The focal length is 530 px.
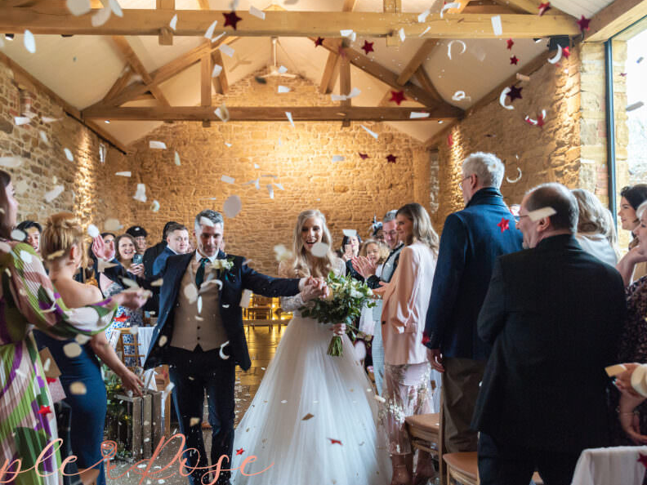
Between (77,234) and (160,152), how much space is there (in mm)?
9675

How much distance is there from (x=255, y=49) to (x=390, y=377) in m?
8.95

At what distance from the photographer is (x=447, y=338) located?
2.34 metres

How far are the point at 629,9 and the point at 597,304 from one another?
4.34 meters

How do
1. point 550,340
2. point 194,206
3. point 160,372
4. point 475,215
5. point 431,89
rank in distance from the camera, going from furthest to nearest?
point 194,206 > point 431,89 > point 160,372 > point 475,215 > point 550,340

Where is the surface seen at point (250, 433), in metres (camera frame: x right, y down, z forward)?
(-0.39, 1.02, 2.78)

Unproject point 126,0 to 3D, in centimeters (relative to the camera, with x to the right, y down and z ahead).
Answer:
(-249, -305, 663)

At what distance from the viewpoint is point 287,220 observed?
38.3 ft

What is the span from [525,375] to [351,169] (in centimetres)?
1024

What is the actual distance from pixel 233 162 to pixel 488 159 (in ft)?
31.0

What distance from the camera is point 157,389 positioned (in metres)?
3.87

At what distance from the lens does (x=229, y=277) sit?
2670mm

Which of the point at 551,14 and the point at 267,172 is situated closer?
the point at 551,14

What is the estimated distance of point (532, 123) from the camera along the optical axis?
662cm

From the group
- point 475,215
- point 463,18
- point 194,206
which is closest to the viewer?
point 475,215

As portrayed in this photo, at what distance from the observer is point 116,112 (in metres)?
8.83

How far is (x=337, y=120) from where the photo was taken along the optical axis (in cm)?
914

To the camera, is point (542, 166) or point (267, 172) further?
point (267, 172)

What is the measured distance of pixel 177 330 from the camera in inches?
104

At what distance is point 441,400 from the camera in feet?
7.64

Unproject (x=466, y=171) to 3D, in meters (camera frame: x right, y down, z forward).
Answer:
(0.66, -0.33, 2.51)

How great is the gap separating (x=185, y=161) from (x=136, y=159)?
1118 millimetres

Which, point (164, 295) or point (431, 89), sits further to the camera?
point (431, 89)
